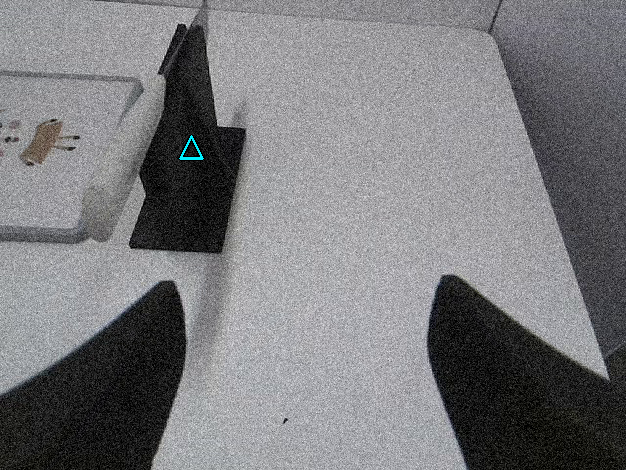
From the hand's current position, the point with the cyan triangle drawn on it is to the left.
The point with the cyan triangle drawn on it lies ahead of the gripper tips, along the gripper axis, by 288 mm.
